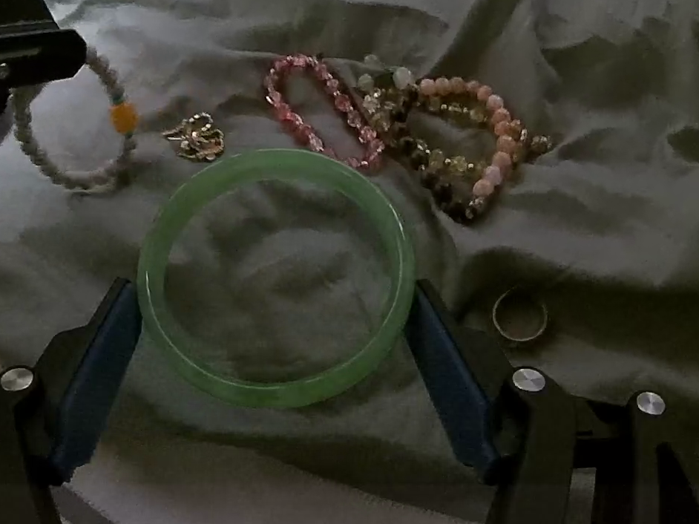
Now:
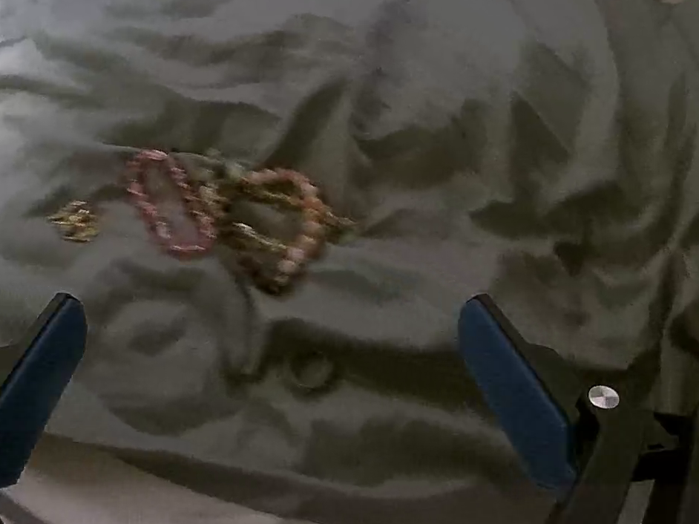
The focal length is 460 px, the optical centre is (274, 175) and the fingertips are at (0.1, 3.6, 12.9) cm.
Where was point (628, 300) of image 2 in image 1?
out of view
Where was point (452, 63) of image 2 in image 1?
out of view
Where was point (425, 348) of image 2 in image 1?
[665, 286]
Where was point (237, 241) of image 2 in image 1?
[412, 158]
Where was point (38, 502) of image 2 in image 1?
[131, 513]
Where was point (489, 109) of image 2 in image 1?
[670, 29]
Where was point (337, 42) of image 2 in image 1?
out of view
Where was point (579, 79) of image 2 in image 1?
out of view
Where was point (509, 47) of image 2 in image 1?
out of view
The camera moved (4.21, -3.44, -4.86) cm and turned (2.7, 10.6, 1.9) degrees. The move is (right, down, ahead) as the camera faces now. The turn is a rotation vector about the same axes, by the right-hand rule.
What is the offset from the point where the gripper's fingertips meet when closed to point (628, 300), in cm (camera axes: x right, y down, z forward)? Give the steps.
Same point in image 1: out of view, so can't triangulate
Depth ~ 17.0 cm
Right of the camera ~ 17.4 cm
Down from the camera ~ 6.1 cm
From the fingertips = (right, down, depth) - fingertips = (17.4, 6.1, 17.0) - (0.1, 3.6, 12.9) = (17.3, 2.5, 4.1) cm
Is that point where the fingertips would close? no
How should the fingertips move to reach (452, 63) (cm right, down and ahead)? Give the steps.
Same point in image 1: out of view, so can't triangulate
Depth ~ 28.2 cm
Right of the camera ~ 11.8 cm
Down from the camera ~ -7.4 cm
From the fingertips = (right, down, depth) - fingertips = (11.8, -7.4, 28.2) - (0.1, 3.6, 12.9) = (11.7, -11.0, 15.3) cm
Is that point where the fingertips would close? no
